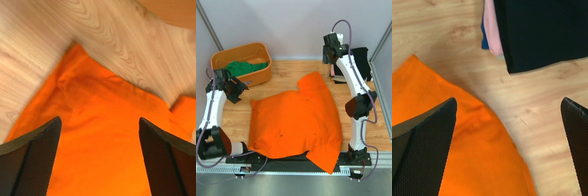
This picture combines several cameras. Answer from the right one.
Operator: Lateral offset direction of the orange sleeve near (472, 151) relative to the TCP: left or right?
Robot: left
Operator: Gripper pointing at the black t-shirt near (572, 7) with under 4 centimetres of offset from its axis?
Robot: No
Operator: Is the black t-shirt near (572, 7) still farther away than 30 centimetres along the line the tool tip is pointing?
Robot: No
